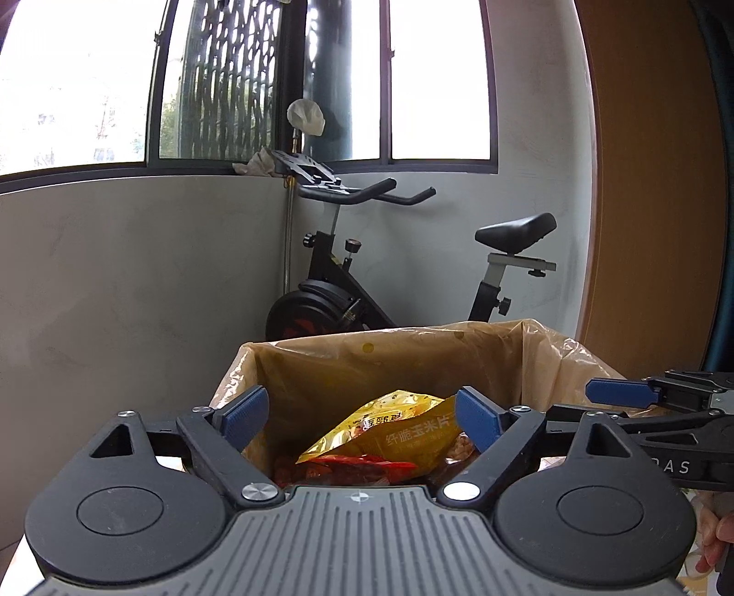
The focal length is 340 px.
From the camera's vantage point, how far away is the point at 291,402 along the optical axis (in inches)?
12.29

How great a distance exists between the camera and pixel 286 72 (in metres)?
1.49

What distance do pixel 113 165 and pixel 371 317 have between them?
109.0 cm

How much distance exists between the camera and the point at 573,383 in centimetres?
26.7

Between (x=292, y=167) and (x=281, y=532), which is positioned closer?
(x=281, y=532)

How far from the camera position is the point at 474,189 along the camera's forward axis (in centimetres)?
116.2

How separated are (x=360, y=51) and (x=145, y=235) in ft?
4.42

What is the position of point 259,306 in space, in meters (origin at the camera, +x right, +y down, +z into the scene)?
(-0.461, -0.008, 1.465)

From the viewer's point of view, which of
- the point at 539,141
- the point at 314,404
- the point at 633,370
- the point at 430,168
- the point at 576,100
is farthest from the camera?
the point at 430,168

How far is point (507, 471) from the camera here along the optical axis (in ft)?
0.22

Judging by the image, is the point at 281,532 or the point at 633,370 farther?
the point at 633,370

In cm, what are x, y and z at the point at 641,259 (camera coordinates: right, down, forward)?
(52.4, -9.2, 48.4)

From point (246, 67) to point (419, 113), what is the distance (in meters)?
0.95

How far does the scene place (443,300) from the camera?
4.334ft

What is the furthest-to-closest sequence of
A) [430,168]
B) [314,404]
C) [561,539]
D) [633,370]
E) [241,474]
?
[430,168] > [633,370] > [314,404] > [241,474] > [561,539]

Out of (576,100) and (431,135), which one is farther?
(431,135)

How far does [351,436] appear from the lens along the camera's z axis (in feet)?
0.77

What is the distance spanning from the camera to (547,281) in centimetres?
110.9

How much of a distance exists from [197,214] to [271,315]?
20.06 inches

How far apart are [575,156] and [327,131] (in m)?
1.16

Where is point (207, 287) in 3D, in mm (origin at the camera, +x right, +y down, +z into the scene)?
(-590, -78, 1199)

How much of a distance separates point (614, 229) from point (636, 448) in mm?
621

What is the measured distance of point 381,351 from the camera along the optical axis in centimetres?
31.9
